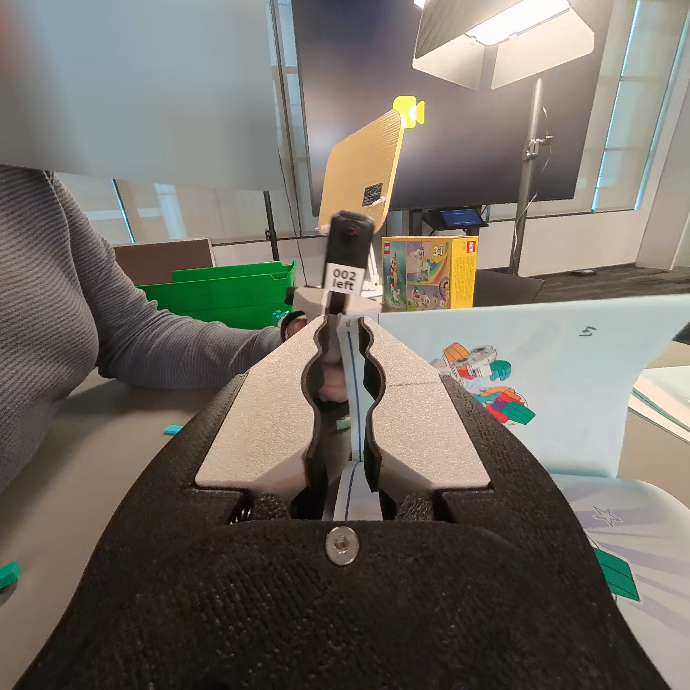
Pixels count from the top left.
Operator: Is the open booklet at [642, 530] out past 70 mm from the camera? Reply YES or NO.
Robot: YES
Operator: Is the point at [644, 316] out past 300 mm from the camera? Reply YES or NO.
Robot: NO
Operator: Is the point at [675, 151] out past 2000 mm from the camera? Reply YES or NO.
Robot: YES
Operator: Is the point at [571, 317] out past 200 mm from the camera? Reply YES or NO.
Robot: NO
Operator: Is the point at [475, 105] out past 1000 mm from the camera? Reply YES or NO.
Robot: YES
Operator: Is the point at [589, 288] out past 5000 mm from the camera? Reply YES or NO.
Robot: NO
